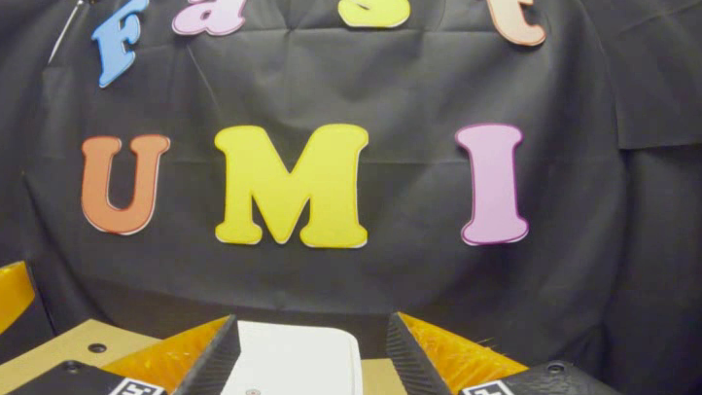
- The point at (87, 270) is less than 50 centimetres from camera, true?
[A] No
[B] Yes
- A
- What's the depth to the point at (131, 331)?
[A] 63.2 centimetres
[B] 105.4 centimetres
- A
- what is distance of the point at (185, 161) to the camera
[A] 65.7 centimetres
[B] 32.2 centimetres
- A
- Checking: how far is the point at (254, 240) from my camera right now?
[A] 65.3 centimetres
[B] 276.1 centimetres
[C] 567.7 centimetres
[D] 134.3 centimetres
- A
- In this image, is the point at (247, 68) over 90 centimetres away from the camera?
[A] Yes
[B] No
- B
- Can you tell how far the point at (186, 288) is from the camera?
[A] 63.7 centimetres
[B] 32.7 centimetres
[C] 124.4 centimetres
- A
- What distance separates the point at (206, 38) from the camera?
[A] 44.2 centimetres
[B] 19.3 centimetres
[C] 67.0 centimetres
[D] 29.2 centimetres
- C
